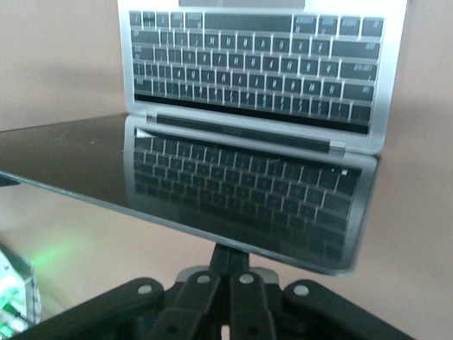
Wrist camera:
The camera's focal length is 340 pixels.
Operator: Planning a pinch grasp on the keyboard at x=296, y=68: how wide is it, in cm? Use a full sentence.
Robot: In reality, the keyboard at x=296, y=68 is 9.9 cm wide.
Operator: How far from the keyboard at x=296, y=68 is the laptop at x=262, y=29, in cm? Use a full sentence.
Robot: The keyboard at x=296, y=68 lies at a distance from the laptop at x=262, y=29 of about 5.0 cm.
